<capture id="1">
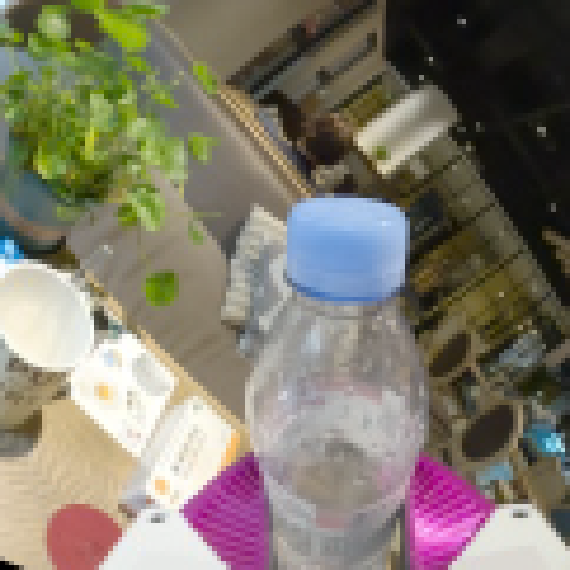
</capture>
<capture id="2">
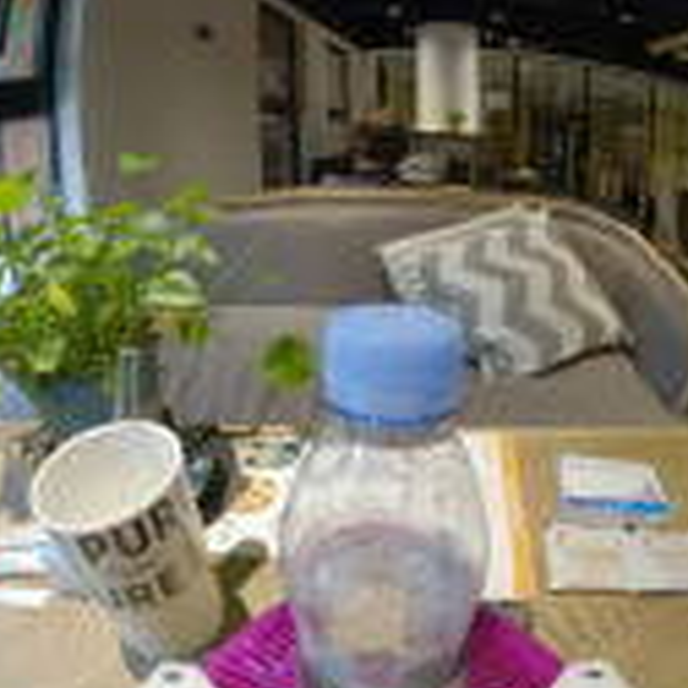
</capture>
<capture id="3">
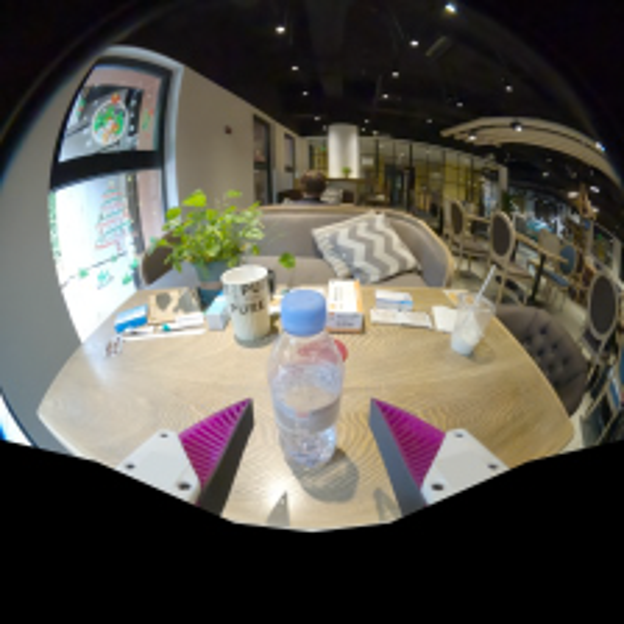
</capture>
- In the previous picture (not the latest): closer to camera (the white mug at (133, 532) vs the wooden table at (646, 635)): The white mug
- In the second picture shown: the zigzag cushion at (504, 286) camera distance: 103.3 cm
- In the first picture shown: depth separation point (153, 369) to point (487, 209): 506.9 cm
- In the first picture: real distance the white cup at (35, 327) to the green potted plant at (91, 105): 20.2 cm
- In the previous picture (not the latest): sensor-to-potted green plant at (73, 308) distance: 31.3 cm
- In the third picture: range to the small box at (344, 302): 51.2 cm
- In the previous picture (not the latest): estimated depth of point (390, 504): 8.2 cm
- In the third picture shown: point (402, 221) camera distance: 141.3 cm
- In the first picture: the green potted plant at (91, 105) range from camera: 32.6 cm
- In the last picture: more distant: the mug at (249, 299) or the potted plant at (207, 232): The potted plant
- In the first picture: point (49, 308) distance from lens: 29.1 cm
